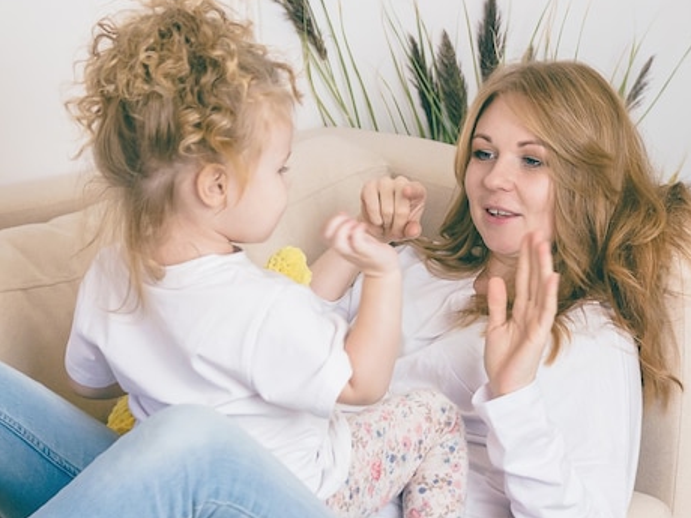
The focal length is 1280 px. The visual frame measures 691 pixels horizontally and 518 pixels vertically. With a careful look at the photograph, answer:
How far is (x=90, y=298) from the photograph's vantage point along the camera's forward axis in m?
1.51

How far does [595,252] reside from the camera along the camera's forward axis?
1771 mm

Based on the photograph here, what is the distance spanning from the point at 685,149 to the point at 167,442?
1994mm

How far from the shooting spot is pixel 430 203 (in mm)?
2115

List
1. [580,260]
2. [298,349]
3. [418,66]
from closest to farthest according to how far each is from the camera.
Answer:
[298,349] < [580,260] < [418,66]

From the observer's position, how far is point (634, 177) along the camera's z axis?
1.79 meters

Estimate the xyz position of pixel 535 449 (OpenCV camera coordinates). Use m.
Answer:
(0.22, 0.22, 1.47)

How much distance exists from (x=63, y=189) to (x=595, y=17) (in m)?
1.30

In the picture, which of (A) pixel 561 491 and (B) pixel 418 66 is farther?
(B) pixel 418 66

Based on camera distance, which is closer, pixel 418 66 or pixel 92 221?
pixel 92 221

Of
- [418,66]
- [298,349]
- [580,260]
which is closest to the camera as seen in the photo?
[298,349]

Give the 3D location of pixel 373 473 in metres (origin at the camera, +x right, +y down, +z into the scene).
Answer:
(0.03, 0.25, 1.50)

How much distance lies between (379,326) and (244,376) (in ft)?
0.51

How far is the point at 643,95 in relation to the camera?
2.88 meters

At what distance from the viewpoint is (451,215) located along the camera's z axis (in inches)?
77.2

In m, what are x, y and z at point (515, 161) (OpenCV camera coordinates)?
(0.24, -0.14, 1.78)

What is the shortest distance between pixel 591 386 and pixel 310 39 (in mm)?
1015

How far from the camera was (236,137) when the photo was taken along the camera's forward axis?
1.38 m

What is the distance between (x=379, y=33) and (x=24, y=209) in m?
0.83

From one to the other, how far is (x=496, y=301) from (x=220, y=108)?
0.39 meters

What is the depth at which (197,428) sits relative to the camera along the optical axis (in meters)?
1.31

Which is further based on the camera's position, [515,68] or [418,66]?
[418,66]

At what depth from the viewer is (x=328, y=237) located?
1.38m
